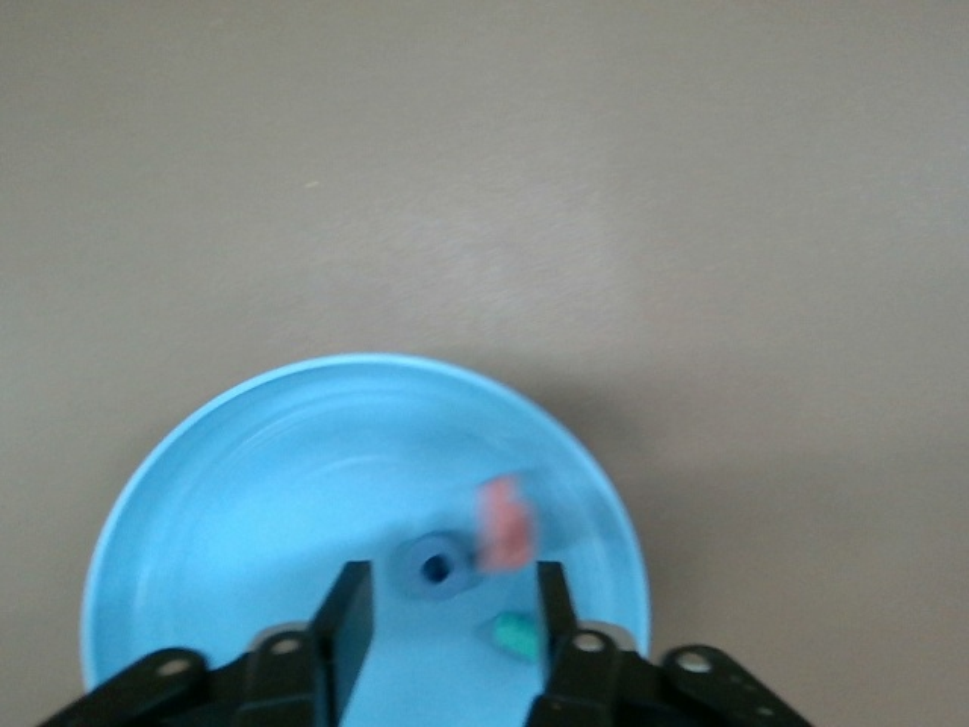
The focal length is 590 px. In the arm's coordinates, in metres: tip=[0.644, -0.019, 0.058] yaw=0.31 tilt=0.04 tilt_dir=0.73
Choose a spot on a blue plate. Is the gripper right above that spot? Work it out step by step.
Blue plate: at (244, 517)
Spot straight below the gripper: (456, 519)
Gap right in the image ~ -0.079 m
Gap up in the image ~ 0.004 m
Image right, in the arm's axes = (cos(yaw), sin(yaw)) = (cos(0.31), sin(0.31)) = (0.952, 0.305)
Image up, in the arm's axes = (-sin(yaw), cos(yaw)) = (-0.305, 0.952)
Move = gap right * image right + gap up * image up = -0.079 * (0.952, 0.305) + 0.004 * (-0.305, 0.952) = (-0.076, -0.020) m
New position = tip + move = (0.644, -0.019) + (-0.076, -0.020) = (0.568, -0.039) m
Length of the move = sqrt((-0.076)**2 + (-0.020)**2) = 0.079 m
Lined up (within 0.02 m)? 0.079 >= 0.02, so no
